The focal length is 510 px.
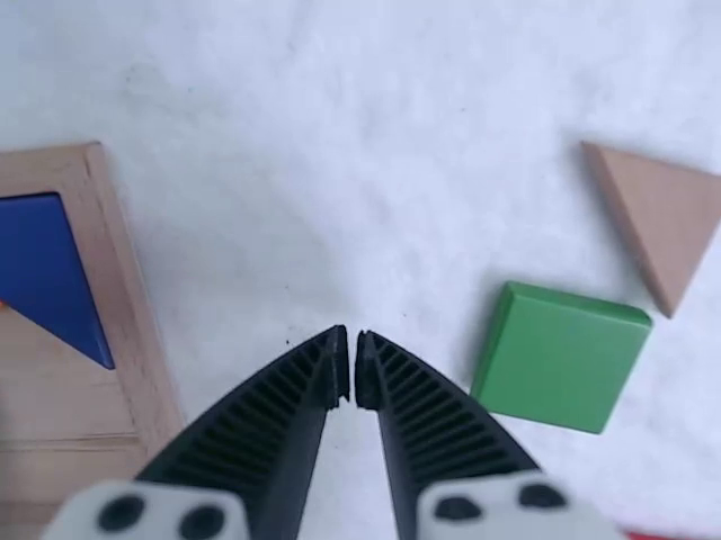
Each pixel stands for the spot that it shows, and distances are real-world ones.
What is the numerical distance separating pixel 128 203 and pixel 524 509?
110mm

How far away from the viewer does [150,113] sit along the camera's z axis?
0.12 m

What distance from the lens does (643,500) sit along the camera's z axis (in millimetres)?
155

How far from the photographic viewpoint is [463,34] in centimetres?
10.9

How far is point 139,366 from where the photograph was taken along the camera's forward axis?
0.14m

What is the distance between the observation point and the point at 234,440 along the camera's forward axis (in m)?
0.09

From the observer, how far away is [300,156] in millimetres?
120

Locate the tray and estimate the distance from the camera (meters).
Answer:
[118, 304], 0.128 meters

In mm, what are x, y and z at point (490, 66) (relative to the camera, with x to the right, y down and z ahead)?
(26, -44, 111)

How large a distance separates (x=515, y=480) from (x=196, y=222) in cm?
9.3

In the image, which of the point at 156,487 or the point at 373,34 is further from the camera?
the point at 373,34

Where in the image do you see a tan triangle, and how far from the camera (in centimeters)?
(659, 219), 11.6 centimeters

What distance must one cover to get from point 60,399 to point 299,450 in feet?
0.30

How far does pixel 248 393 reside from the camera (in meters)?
0.10

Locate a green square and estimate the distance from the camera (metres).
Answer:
[561, 354], 0.127 metres

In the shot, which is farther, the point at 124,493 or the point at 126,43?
the point at 126,43

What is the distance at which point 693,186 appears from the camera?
0.11m

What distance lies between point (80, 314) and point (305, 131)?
7.4 centimetres

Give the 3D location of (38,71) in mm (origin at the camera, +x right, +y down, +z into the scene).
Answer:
(-75, -45, 115)

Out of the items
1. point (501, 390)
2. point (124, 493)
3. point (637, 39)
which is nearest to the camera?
point (124, 493)
